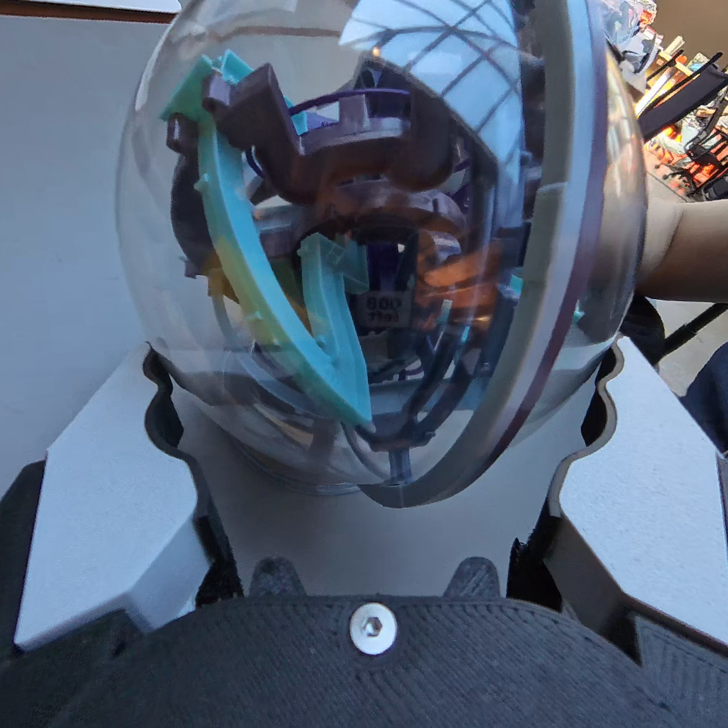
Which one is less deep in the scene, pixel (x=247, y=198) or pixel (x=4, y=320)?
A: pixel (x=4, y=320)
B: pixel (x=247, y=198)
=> B: pixel (x=247, y=198)
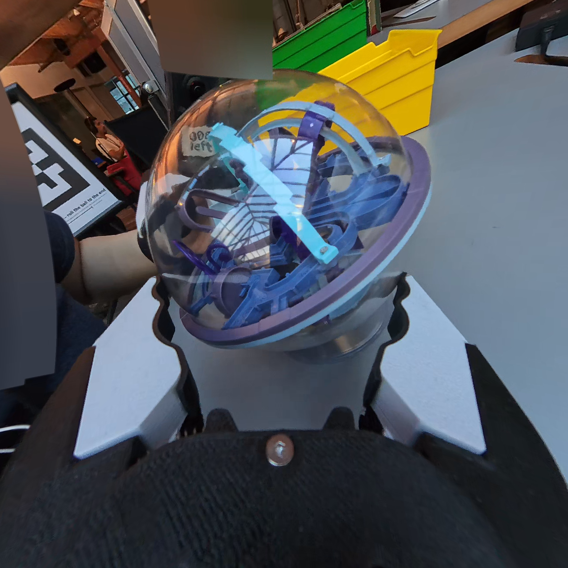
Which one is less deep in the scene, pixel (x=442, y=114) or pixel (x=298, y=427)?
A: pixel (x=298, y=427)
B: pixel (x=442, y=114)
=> A: pixel (x=298, y=427)
